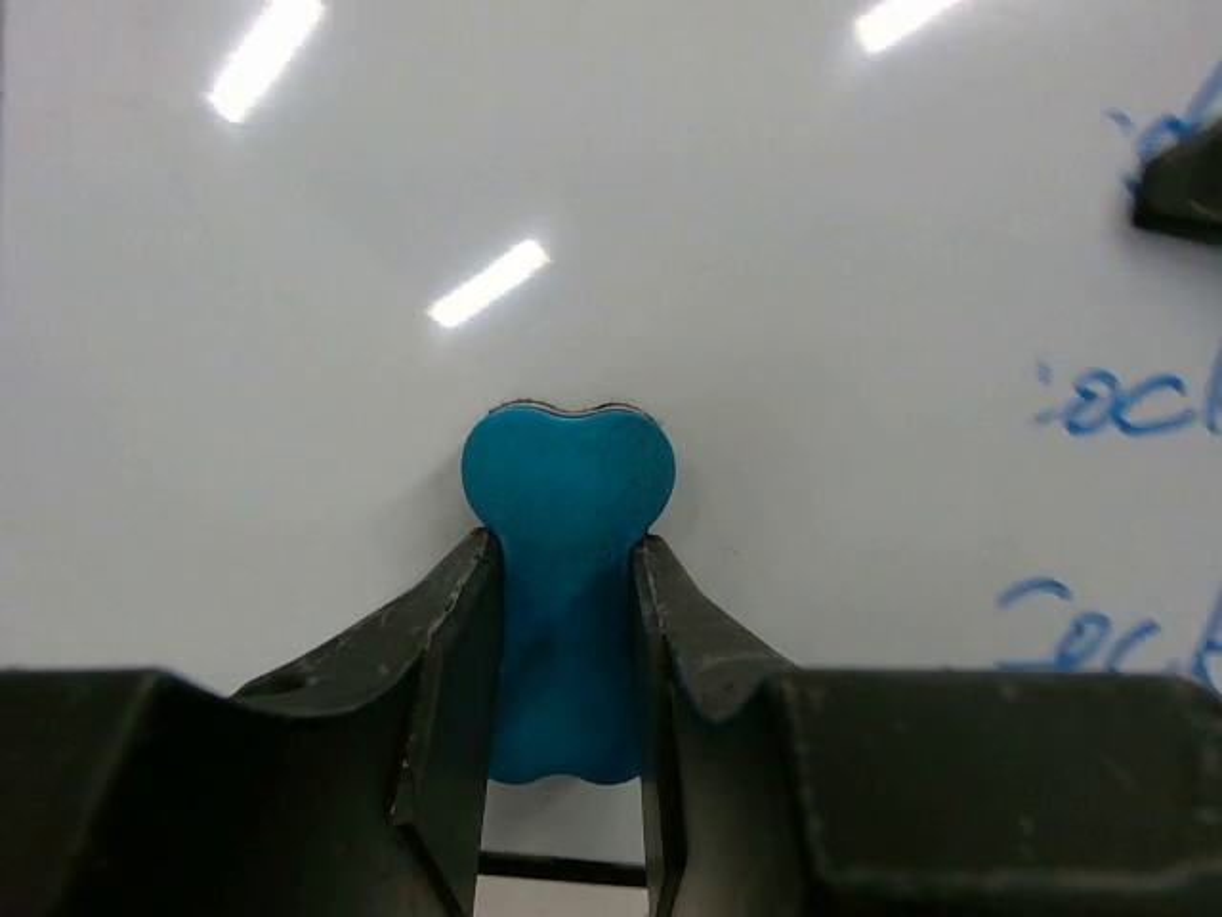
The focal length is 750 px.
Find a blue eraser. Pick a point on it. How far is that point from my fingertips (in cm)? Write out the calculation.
Where the fingertips would meet: pixel (569, 550), depth ≈ 14.9 cm
Blue eraser: pixel (569, 488), depth ≈ 13.1 cm
Forward = object depth − fingertip depth = 13.1 − 14.9 = -1.8 cm
Right of the fingertips ≈ 0.1 cm
Down from the fingertips ≈ -1.3 cm
Total distance = √(forward² + right² + down²) = √((-1.8)² + 0.1² + (-1.3)²) = 2.2 cm
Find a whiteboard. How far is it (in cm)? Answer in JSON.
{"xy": [837, 239], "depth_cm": 15.3}
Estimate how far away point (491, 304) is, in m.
0.153
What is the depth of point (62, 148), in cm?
14.7
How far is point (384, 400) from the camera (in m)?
0.156
